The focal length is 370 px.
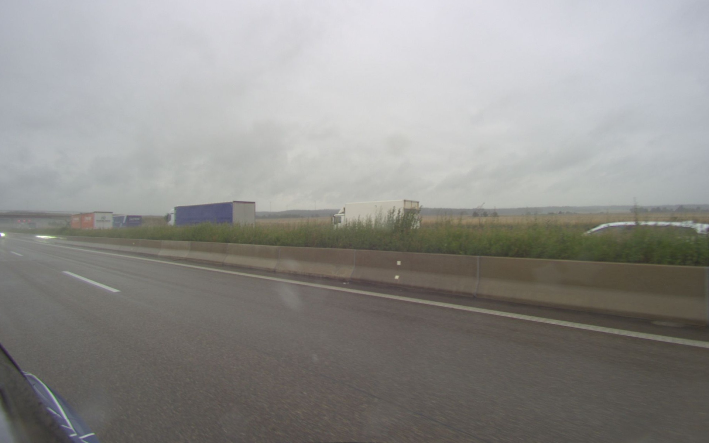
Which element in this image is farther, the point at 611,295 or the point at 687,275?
the point at 611,295

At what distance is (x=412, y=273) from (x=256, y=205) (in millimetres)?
29506

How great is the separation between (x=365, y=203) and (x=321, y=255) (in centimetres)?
2077

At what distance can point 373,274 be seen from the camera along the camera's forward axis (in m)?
9.55

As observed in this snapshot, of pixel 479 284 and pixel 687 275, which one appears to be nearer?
pixel 687 275

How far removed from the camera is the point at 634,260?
20.4 ft

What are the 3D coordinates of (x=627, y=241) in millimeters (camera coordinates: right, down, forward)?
(4868, 368, 6442)

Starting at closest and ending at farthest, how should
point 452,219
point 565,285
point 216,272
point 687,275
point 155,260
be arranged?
point 687,275, point 565,285, point 452,219, point 216,272, point 155,260

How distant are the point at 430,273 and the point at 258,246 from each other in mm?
7288

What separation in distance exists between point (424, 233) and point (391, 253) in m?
1.19

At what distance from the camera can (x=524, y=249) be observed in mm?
7559

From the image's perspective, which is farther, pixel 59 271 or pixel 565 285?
pixel 59 271

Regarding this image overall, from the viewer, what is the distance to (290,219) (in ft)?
43.2

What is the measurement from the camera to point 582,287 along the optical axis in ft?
21.3

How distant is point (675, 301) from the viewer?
18.4 feet

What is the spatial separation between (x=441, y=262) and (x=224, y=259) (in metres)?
9.63

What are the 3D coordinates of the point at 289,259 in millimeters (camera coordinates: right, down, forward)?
(-1956, 1253, 12069)

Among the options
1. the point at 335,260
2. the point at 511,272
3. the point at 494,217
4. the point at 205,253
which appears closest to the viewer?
the point at 511,272

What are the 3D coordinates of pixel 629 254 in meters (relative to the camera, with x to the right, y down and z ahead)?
(4.82, 0.57, 6.34)

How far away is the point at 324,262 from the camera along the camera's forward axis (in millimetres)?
10940

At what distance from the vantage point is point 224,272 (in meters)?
12.5

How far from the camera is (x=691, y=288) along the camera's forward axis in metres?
5.54

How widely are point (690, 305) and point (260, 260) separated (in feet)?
37.0
